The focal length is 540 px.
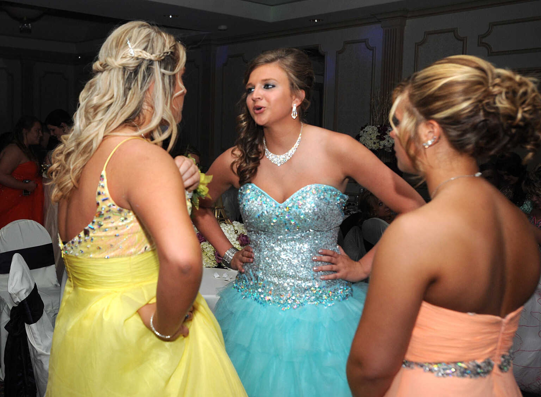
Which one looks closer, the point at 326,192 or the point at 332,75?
the point at 326,192

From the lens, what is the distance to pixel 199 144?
9763mm

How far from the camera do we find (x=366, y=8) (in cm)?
671

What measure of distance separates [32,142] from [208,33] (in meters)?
4.45

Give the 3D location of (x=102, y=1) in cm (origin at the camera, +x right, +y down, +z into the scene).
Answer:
(-201, -236, 648)

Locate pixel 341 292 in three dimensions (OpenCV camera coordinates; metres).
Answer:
(0.28, 0.37, 2.11)

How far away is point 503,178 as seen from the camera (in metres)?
4.67

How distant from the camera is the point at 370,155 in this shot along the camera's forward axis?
210 cm

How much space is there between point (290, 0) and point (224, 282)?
5496 mm

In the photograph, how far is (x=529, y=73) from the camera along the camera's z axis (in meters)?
5.93

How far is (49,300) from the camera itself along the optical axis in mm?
3317

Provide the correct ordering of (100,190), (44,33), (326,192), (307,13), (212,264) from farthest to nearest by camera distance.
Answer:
(44,33) → (307,13) → (212,264) → (326,192) → (100,190)

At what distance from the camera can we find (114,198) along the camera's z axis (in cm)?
133

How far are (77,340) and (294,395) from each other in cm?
84

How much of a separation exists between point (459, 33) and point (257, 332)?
5571 mm

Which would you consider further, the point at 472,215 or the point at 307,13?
the point at 307,13

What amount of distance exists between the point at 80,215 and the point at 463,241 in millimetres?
943

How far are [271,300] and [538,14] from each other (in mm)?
5292

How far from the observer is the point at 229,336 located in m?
2.11

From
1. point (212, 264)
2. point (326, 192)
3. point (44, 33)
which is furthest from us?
point (44, 33)

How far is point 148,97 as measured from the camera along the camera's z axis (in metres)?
1.44

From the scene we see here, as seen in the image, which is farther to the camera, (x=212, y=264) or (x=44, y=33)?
(x=44, y=33)

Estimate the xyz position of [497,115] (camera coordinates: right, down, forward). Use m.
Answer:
(0.44, -0.16, 1.06)
